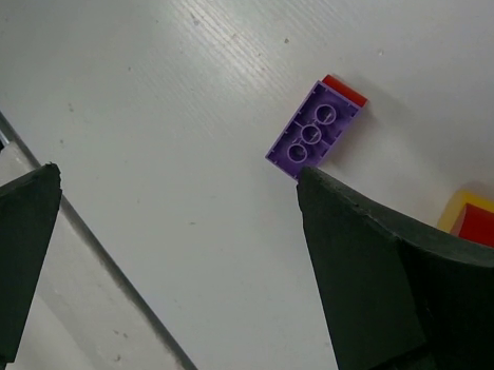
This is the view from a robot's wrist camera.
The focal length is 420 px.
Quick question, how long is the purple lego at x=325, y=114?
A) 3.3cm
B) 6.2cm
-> B
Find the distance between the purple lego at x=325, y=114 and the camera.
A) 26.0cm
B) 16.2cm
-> A
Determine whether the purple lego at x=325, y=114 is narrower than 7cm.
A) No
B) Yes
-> B
